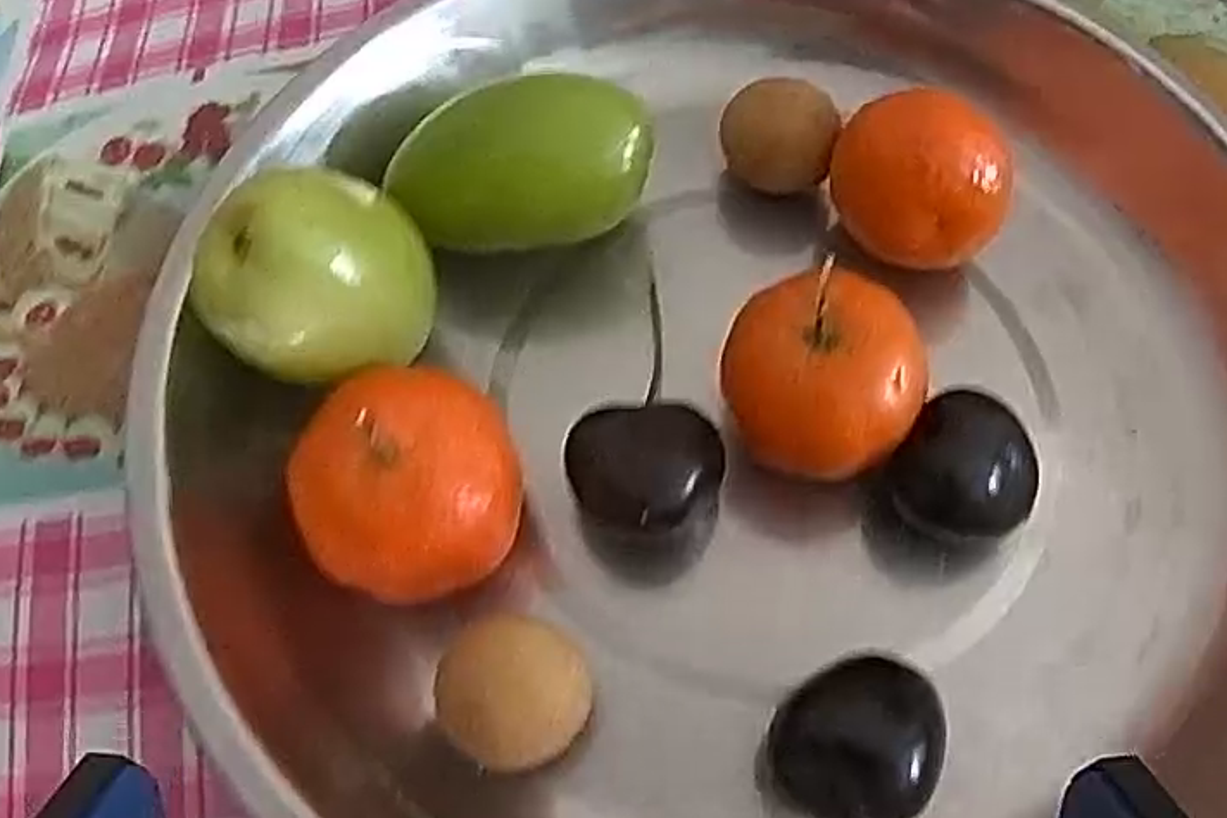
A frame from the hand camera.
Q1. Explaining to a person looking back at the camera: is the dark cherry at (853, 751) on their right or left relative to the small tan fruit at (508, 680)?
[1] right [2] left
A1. 2

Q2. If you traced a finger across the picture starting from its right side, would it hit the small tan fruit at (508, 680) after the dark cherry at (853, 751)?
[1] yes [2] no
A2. 1

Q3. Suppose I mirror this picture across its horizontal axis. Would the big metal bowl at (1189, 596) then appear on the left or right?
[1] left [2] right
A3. 2

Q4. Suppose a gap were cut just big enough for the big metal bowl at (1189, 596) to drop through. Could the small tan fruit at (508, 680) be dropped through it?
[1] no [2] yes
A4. 2

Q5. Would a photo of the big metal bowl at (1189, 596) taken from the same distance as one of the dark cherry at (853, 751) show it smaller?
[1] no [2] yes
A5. 1

